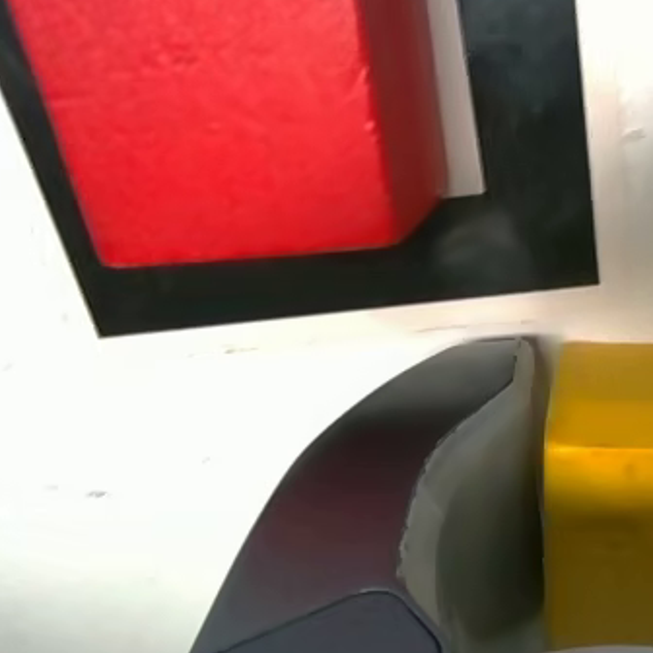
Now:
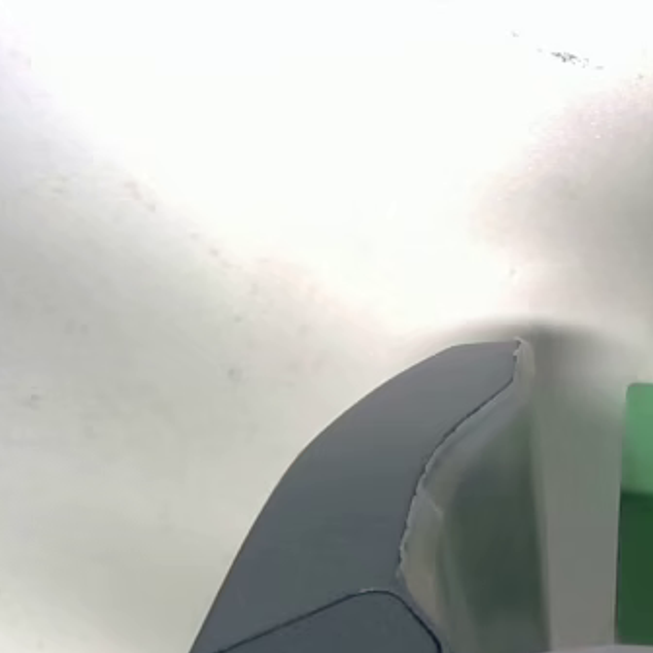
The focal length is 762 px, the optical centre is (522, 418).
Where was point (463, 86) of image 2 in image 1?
[31, 526]
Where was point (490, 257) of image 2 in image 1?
[111, 634]
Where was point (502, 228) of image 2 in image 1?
[109, 613]
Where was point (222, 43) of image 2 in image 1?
out of view
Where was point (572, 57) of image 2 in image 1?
[99, 494]
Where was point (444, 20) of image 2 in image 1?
out of view
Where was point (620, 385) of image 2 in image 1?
out of view
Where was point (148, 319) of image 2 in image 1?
out of view
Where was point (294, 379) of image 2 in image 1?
out of view
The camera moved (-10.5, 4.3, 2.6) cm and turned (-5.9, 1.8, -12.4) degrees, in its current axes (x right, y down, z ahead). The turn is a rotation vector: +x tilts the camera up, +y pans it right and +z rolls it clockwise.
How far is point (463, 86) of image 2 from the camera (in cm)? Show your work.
In image 1: (31, 526)
Lens distortion: too large to triangulate
Estimated depth ≈ 13.9 cm
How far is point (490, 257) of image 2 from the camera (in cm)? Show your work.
In image 1: (111, 634)
Lens distortion: small
With the camera's turn undone = (111, 634) rotated by (5.9, -1.8, 12.4) degrees = (59, 460)
Parallax in x = 59 - 490 = -431 px
Pixels from centre = 59 - 522 = -463 px
Depth = (focal length * move right - pixels from centre * move ahead) / parallax = (762 * (-10.5) - (-463) * 2.6) / (-431) = (-8001 - (-1203.8)) / (-431) = -6797.2 / (-431) = 15.8 cm
